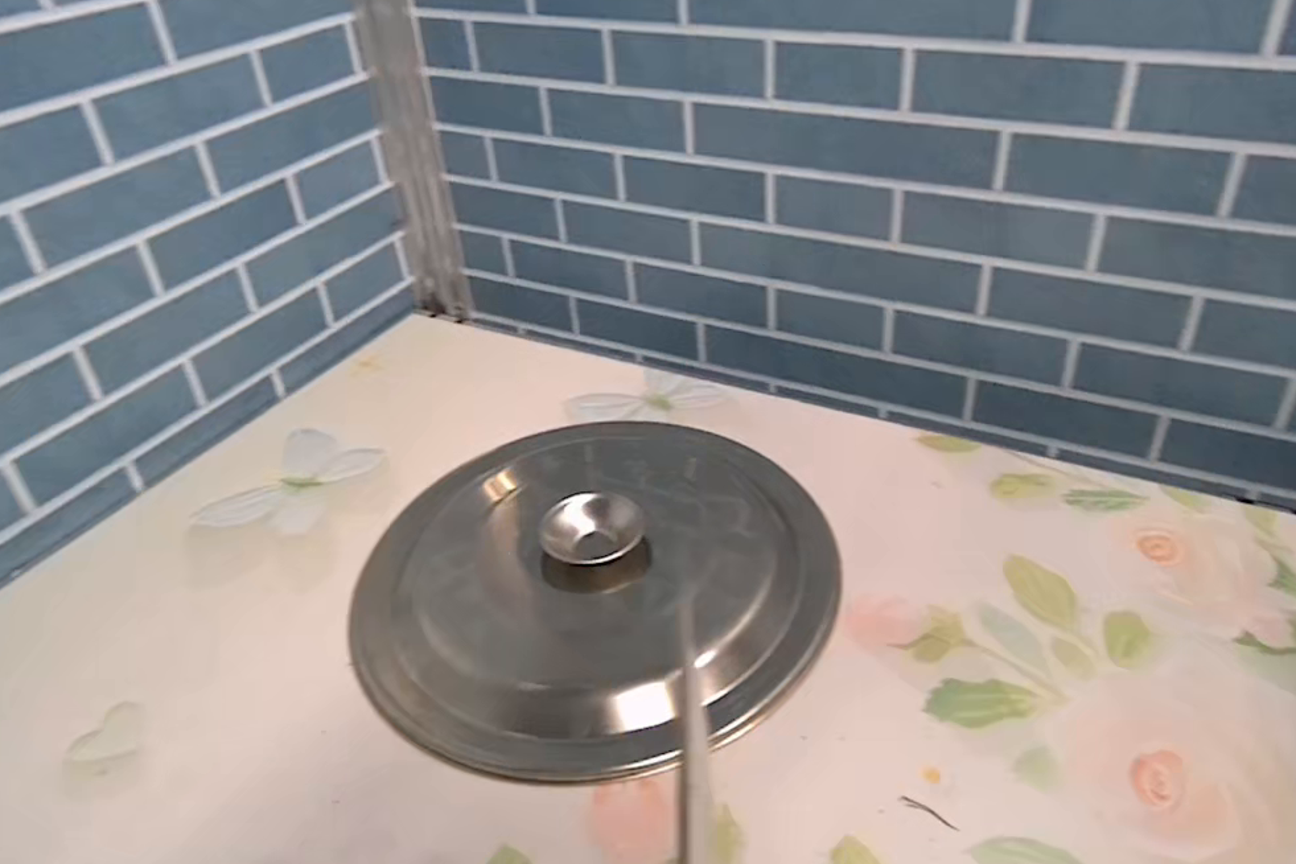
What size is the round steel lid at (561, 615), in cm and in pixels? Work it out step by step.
Real span: about 24.9 cm
Opposite edges: (370, 697), (816, 506)
Apparent span = sqrt((816 - 370)^2 + (697 - 506)^2) = 485 px
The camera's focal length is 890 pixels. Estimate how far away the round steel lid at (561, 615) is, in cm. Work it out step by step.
Distance from the camera = focal length * real span / apparent span = 890 * 24.9 / 485 = 45.7 cm
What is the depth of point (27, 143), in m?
0.48
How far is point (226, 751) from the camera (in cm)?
40.5
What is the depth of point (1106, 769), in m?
0.38
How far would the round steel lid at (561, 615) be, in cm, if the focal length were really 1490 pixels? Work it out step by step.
Distance from the camera = focal length * real span / apparent span = 1490 * 24.9 / 485 = 76.5 cm
